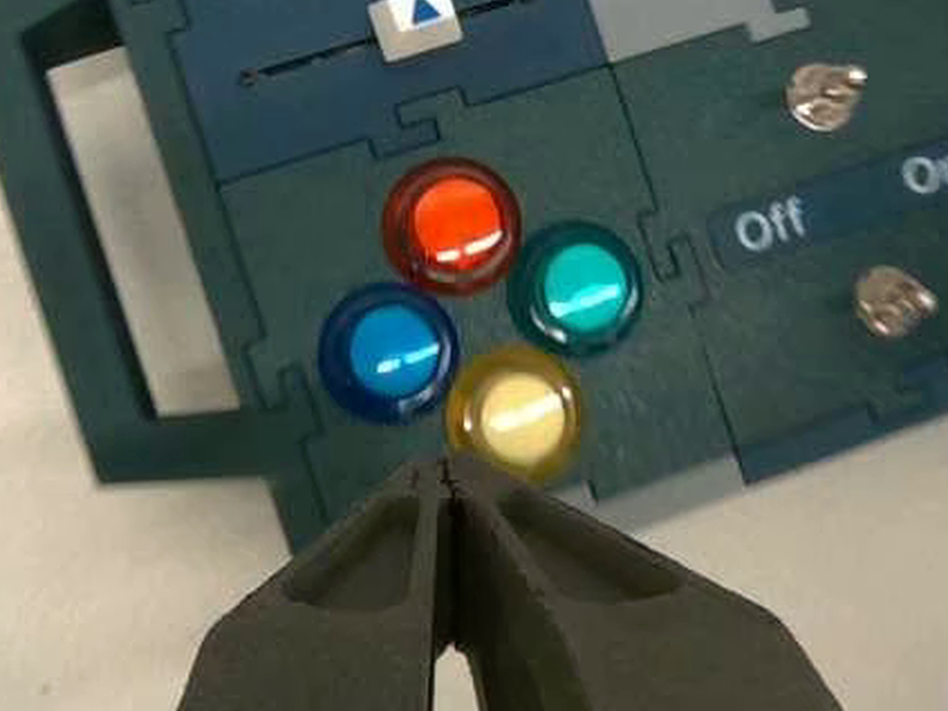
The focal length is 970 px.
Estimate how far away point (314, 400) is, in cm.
22.2
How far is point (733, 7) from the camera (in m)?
0.23
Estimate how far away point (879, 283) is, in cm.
23.3
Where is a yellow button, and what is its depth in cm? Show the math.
Location: (521, 411)
Edge pixels: (457, 381), (579, 437)
Span in the image = √((579 - 457)² + (437 - 381)²) = 134 px
Real span ≈ 3.1 cm
Depth = focal length × real span / span in the image = 970 × 3.1 / 134 = 22.4 cm
